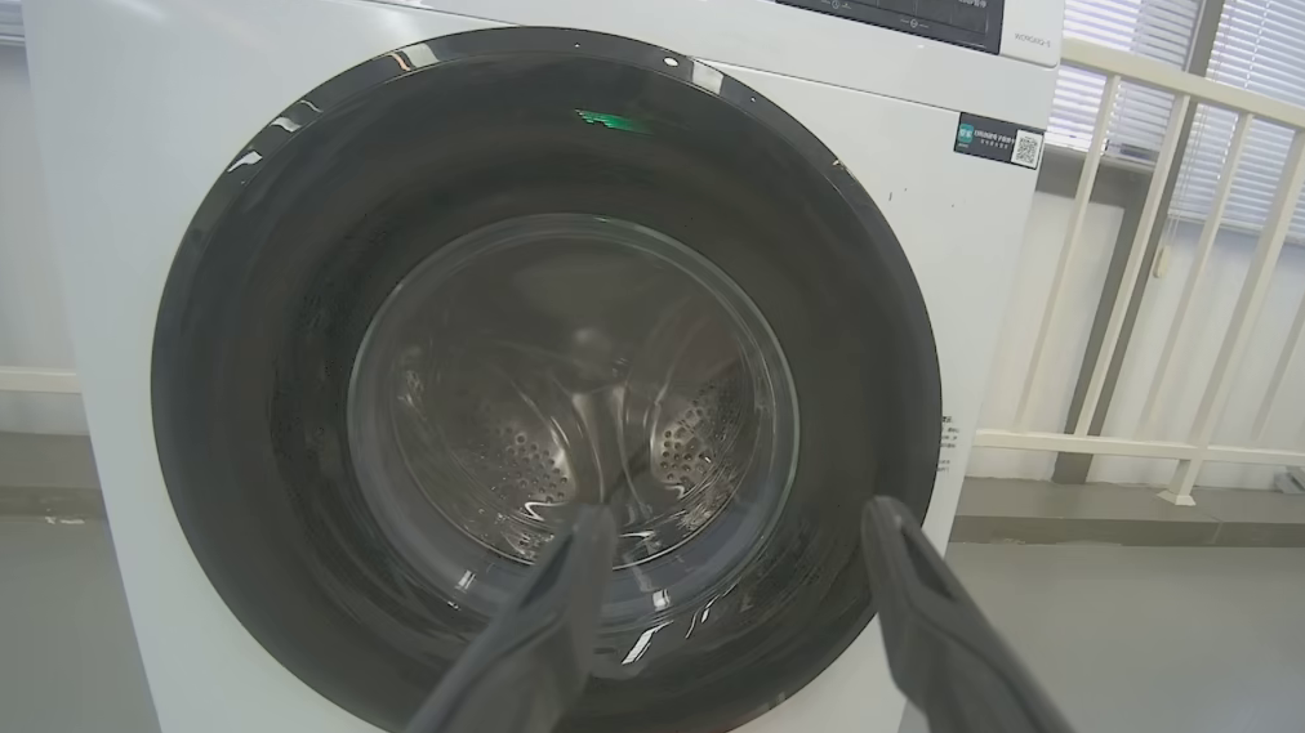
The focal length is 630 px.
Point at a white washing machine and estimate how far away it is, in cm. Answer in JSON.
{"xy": [538, 238], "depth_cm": 39.5}
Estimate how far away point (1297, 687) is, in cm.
115.7
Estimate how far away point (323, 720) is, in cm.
46.5
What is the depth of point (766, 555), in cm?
50.9
